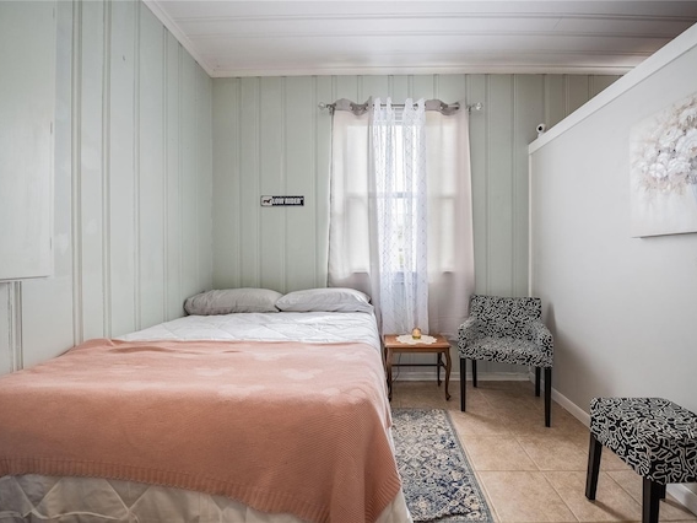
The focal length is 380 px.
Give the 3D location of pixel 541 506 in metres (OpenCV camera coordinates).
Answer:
(0.90, 1.14, 1.79)

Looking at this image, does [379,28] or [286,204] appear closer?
[379,28]

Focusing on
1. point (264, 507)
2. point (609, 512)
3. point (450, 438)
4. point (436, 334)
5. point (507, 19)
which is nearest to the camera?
point (264, 507)

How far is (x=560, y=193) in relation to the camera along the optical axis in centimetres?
309

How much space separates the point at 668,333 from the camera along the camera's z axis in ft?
6.41

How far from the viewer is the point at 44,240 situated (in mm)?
1464

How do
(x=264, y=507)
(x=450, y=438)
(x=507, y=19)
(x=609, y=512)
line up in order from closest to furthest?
(x=264, y=507)
(x=609, y=512)
(x=450, y=438)
(x=507, y=19)

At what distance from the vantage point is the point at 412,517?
1696 millimetres

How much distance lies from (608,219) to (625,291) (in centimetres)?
48

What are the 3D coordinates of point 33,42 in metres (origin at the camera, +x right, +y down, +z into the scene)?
(-1.14, -0.79, 1.39)

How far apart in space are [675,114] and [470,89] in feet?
6.84

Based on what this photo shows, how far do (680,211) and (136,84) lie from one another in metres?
3.16

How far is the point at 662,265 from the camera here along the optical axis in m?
1.99

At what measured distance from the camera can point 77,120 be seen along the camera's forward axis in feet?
6.49

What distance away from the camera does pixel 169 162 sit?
2.93 m

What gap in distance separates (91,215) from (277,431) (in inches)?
66.7

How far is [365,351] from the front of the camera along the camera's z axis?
6.00 feet

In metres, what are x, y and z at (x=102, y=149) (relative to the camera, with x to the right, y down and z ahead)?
(-1.39, -0.63, 2.17)

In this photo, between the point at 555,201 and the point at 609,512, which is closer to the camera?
the point at 609,512

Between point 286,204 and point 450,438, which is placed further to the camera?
point 286,204

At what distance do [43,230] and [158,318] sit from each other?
145 cm

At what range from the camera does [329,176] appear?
370 cm

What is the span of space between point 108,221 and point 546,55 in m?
3.73
